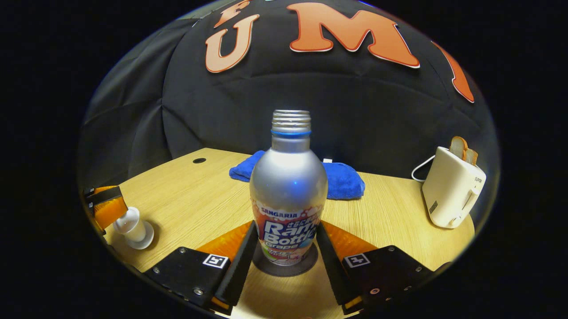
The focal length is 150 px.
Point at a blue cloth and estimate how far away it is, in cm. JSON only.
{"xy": [352, 189], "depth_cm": 28.7}
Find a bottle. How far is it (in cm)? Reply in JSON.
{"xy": [289, 176], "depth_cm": 8.8}
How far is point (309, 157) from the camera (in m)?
0.095
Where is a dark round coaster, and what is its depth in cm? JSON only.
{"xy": [278, 270], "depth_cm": 14.1}
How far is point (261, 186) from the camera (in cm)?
9.4
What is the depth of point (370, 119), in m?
0.340
